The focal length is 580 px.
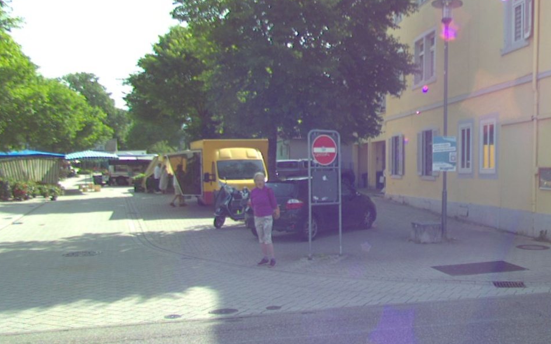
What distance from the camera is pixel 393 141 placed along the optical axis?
25.7m

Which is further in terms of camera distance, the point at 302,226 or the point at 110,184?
the point at 110,184

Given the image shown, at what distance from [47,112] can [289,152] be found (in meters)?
13.6

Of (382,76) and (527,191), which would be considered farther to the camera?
(382,76)

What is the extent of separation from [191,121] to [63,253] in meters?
23.4

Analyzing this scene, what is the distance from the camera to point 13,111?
101 feet

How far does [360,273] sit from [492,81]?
8344 millimetres

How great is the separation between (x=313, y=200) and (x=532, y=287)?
6.41 meters

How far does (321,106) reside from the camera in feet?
53.6

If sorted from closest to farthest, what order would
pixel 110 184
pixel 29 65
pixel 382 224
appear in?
pixel 382 224 < pixel 29 65 < pixel 110 184

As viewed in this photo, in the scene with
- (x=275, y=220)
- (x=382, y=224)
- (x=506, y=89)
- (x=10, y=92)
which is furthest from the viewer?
(x=10, y=92)

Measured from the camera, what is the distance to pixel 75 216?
25172mm

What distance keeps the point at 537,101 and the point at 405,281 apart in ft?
22.0

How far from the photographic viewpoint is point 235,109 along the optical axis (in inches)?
758

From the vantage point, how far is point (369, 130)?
64.1ft

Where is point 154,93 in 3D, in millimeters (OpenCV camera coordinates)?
(-6213, -4025, 32596)

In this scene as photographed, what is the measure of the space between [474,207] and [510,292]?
8.87 m

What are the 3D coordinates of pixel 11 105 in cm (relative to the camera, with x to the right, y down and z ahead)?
(-1302, -323, 3235)

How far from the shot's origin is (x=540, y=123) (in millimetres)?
13476

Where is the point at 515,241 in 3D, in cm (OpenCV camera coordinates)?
(607, 171, 1395)

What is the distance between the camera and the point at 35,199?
36.5 metres

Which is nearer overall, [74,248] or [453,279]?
[453,279]

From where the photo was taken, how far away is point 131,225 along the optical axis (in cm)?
2073
